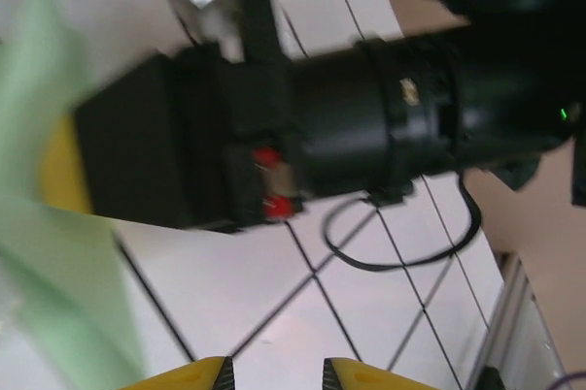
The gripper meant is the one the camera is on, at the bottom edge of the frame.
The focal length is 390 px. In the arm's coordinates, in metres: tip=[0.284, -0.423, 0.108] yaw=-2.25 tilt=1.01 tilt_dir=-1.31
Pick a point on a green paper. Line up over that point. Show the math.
Green paper: pixel (25, 81)
Going straight down, the gripper lands at: (122, 363)
Offset right in the picture ≈ -0.054 m
Offset up in the picture ≈ 0.113 m
Picture right, in the arm's axes = (cos(yaw), sin(yaw)) = (cos(-2.25), sin(-2.25)) = (-0.628, -0.778)
Picture up, in the arm's axes = (-sin(yaw), cos(yaw)) = (0.778, -0.628)
Move = offset right × picture right + offset up × picture up = -0.054 × (-0.628, -0.778) + 0.113 × (0.778, -0.628) = (0.122, -0.029) m
Target = tip + move = (0.284, -0.423) + (0.122, -0.029) = (0.406, -0.452) m
Distance to move = √(0.122² + (-0.029)²) = 0.125 m
Lined up to begin with (within 0.02 m)? 0.125 ≥ 0.02, so no
